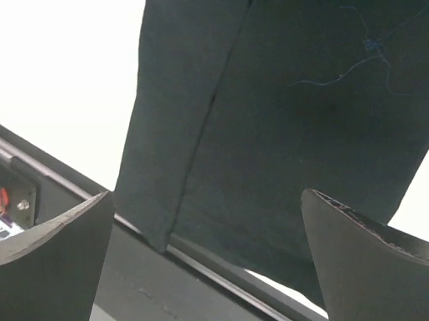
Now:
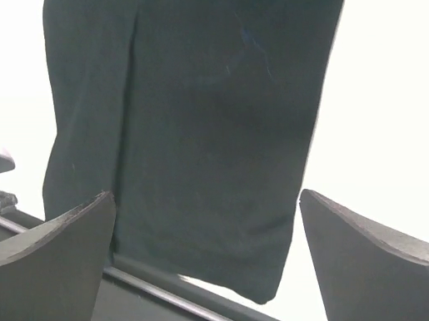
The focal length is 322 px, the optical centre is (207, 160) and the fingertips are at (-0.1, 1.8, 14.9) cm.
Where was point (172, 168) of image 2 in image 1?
[257, 165]
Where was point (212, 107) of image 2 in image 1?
[313, 112]
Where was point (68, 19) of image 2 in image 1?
[169, 11]
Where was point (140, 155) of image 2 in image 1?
[224, 148]
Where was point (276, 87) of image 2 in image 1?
[394, 101]
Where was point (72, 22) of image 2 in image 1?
[172, 14]
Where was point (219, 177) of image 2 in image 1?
[308, 181]
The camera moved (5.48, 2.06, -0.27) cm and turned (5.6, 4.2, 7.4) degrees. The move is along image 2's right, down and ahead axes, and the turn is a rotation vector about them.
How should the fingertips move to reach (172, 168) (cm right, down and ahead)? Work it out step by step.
Same point in image 1: (257, 165)
Lens distortion: small
Without the rotation = (257, 165) rotated by (-5.6, -4.2, -7.4) degrees = (236, 191)
Disparity in x = 236 − 172 = 64 px
Pixels from centre = 236 − 207 = 29 px
Depth = (focal length × move right − pixels from centre × move ahead) / disparity = (322 × 5.48 − 29 × (-0.27)) / 64 = (1764.56 − (-7.83)) / 64 = 1772.39 / 64 = 27.7 cm
Right of the camera = (x − centre x) × depth / focal length = (172 − 207) × 27.7 / 322 = -3.0 cm
Down from the camera = (y − centre y) × depth / focal length = (168 − 160) × 27.7 / 322 = 0.7 cm
Offset = (right, down, depth) − fingertips = (-3.0, 0.7, 27.7) − (-0.1, 1.8, 14.9) = (-2.9, -1.1, 12.8) cm
Would closing now pinch that exact spot? no
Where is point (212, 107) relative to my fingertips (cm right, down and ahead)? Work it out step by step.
Same point in image 1: (313, 112)
Lens distortion: small
Without the rotation = (313, 112) rotated by (-5.6, -4.2, -7.4) degrees = (282, 133)
Disparity in x = 282 − 212 = 70 px
Pixels from centre = 282 − 207 = 75 px
Depth = (focal length × move right − pixels from centre × move ahead) / disparity = (322 × 5.48 − 75 × (-0.27)) / 70 = (1764.56 − (-20.25)) / 70 = 1784.81 / 70 = 25.5 cm
Right of the camera = (x − centre x) × depth / focal length = (212 − 207) × 25.5 / 322 = 0.4 cm
Down from the camera = (y − centre y) × depth / focal length = (107 − 160) × 25.5 / 322 = -4.2 cm
Offset = (right, down, depth) − fingertips = (0.4, -4.2, 25.5) − (-0.1, 1.8, 14.9) = (0.5, -6.0, 10.6) cm
Would closing now pinch that exact spot? no
